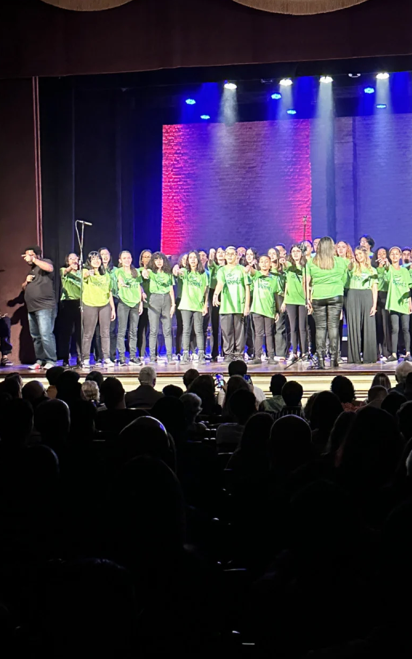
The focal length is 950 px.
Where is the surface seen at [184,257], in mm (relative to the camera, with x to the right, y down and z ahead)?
(-281, -958, 12702)

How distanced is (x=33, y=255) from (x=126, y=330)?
1.74m

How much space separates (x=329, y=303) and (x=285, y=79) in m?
4.94

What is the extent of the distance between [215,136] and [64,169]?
3.09 meters

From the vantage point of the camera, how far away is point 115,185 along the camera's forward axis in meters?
14.6

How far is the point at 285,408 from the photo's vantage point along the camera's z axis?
5.90m

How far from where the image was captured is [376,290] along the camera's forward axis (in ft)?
37.9

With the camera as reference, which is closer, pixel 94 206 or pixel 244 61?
pixel 244 61

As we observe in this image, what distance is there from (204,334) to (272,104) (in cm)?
464

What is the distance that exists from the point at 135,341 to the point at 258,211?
4.23 metres

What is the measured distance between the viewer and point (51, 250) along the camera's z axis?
1400 cm

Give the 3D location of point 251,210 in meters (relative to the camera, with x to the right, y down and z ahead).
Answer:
(0.76, -2.02, 16.09)

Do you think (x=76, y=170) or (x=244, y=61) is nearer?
(x=244, y=61)

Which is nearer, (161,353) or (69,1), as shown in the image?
(69,1)

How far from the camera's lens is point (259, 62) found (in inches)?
479

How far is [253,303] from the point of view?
40.5 ft

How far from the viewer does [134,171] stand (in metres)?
15.5

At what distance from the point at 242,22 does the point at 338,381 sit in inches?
293

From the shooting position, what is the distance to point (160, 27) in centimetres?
1226

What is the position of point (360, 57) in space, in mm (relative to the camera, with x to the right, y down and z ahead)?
(2030, -3572, 12367)

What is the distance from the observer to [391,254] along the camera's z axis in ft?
39.2
